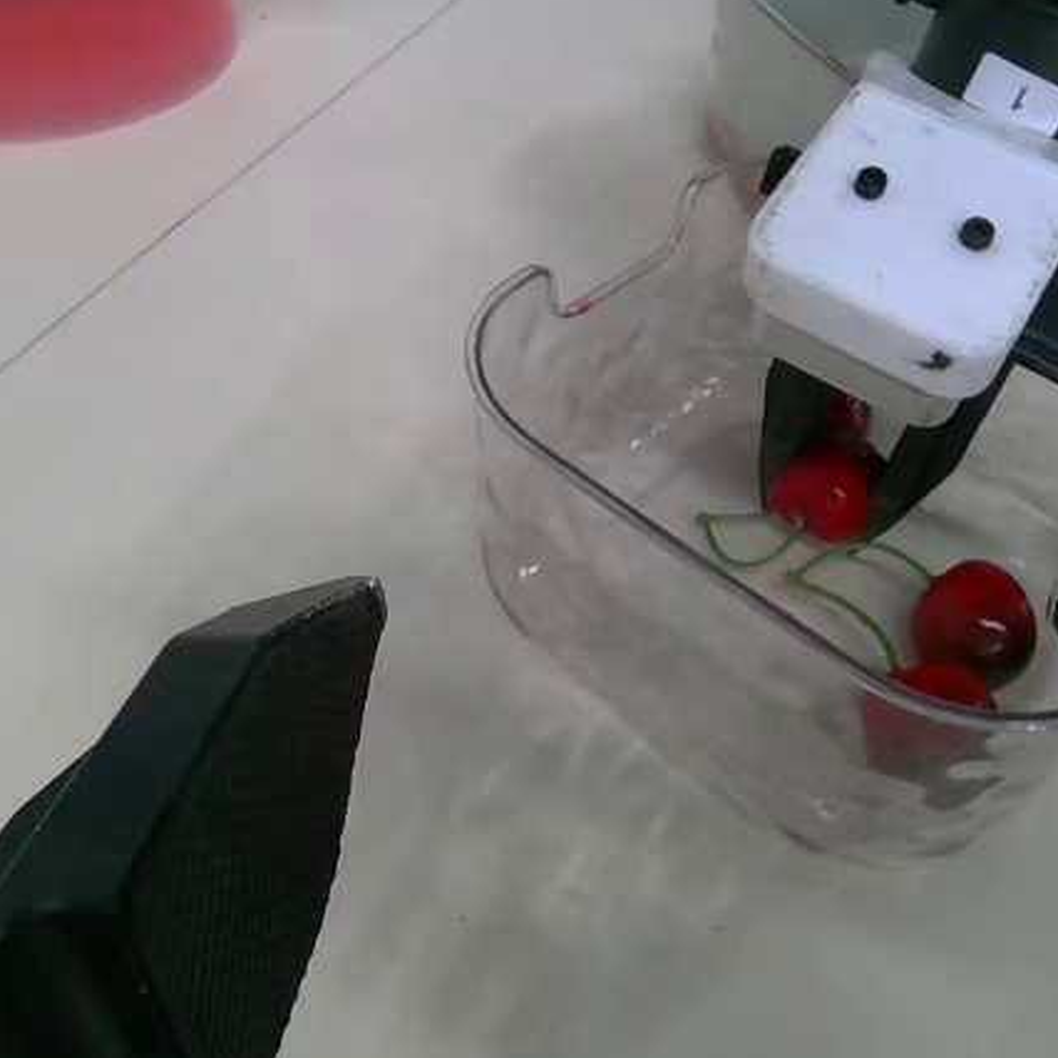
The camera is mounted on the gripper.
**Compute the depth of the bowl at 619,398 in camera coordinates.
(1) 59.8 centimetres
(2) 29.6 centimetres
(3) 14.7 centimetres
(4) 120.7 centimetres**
2

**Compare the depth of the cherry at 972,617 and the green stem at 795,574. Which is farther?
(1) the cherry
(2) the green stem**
2

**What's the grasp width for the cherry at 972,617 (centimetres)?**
2.8 centimetres

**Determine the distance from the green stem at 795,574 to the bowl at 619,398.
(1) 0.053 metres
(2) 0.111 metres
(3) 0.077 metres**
3

